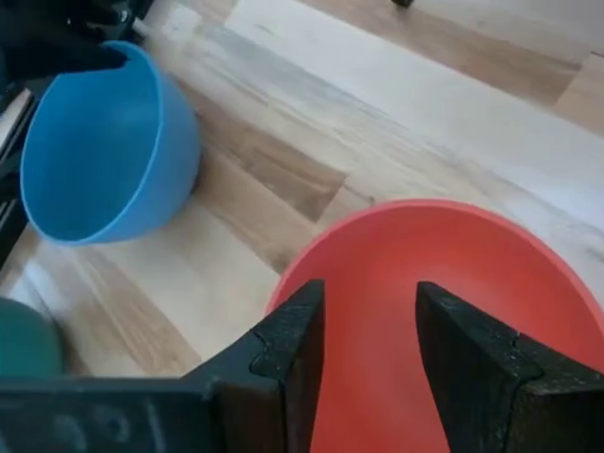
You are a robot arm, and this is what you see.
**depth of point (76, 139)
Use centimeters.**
~34.6 centimeters

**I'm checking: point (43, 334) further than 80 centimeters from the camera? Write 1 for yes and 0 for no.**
0

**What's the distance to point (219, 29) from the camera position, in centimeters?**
~36.4 centimeters

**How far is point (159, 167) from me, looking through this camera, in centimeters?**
~26.5 centimeters

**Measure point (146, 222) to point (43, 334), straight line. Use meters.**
~0.144 meters

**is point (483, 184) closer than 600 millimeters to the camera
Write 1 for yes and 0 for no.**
1

